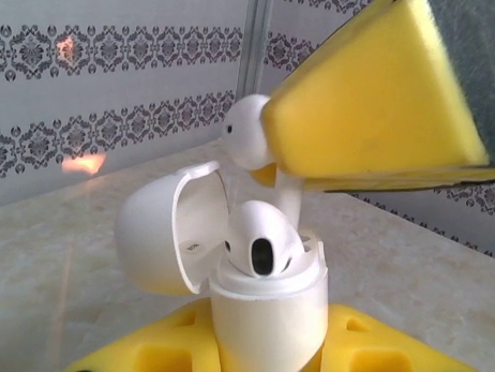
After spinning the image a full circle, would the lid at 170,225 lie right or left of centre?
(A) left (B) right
A
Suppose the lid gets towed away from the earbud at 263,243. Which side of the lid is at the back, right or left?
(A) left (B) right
B
